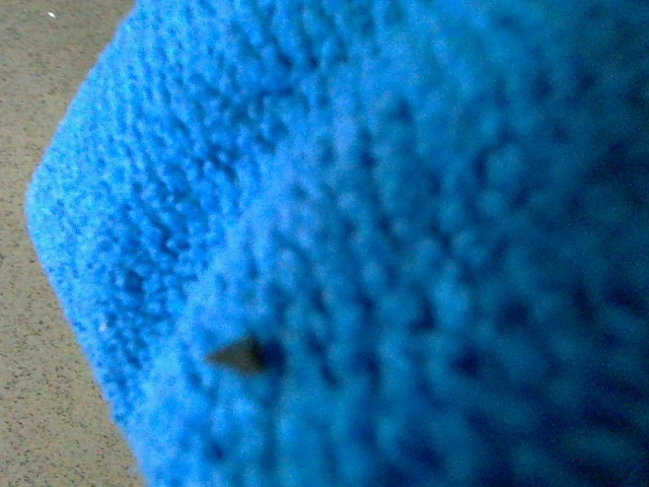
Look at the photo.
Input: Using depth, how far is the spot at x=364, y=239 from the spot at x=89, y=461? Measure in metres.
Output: 0.370 metres
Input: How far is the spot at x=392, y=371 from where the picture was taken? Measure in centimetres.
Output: 2.4 centimetres
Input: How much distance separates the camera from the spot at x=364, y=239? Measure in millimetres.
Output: 27 millimetres
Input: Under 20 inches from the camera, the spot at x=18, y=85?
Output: yes
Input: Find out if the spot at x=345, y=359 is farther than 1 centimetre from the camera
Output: yes
